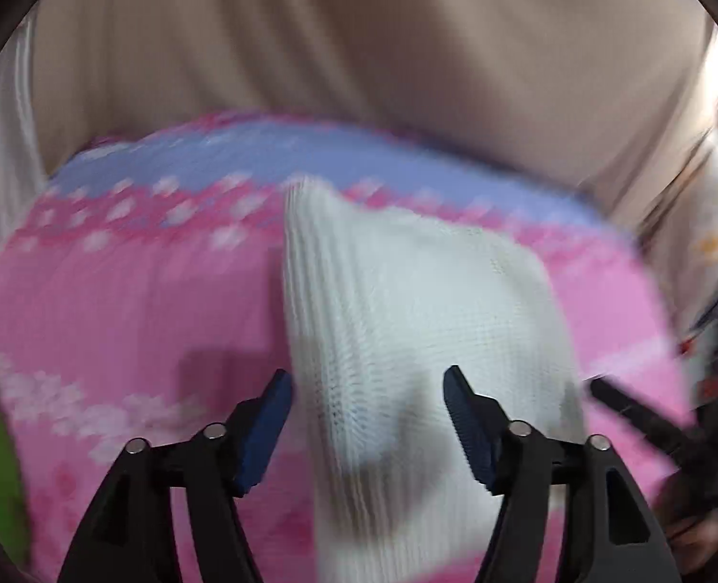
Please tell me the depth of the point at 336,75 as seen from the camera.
Around 43.8 cm

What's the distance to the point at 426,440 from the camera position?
Around 12.0 cm

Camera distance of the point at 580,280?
Around 44.2 cm

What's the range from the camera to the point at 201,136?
Around 43.2 cm

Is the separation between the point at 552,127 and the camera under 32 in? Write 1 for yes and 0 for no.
1

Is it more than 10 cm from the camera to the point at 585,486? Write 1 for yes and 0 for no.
0

